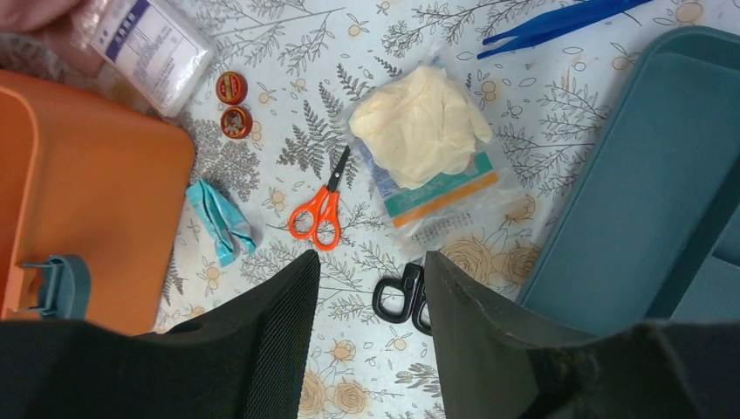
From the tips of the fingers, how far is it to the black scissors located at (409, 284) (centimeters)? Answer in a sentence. The gap between the jaw tips and the black scissors located at (409, 284) is about 13.3 cm.
